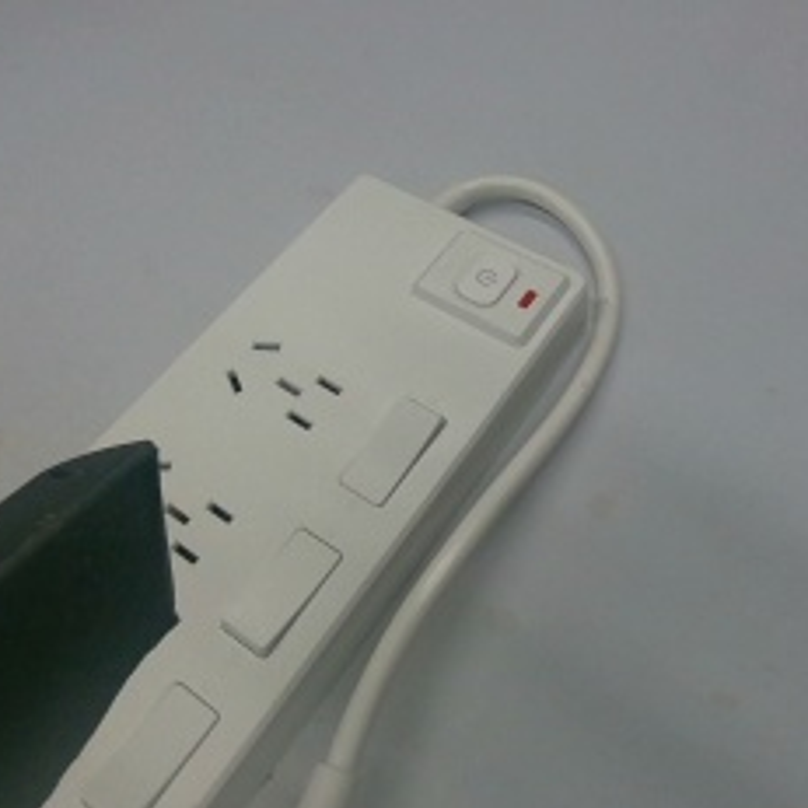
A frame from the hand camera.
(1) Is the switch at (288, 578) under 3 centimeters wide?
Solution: yep
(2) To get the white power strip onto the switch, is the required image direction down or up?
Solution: down
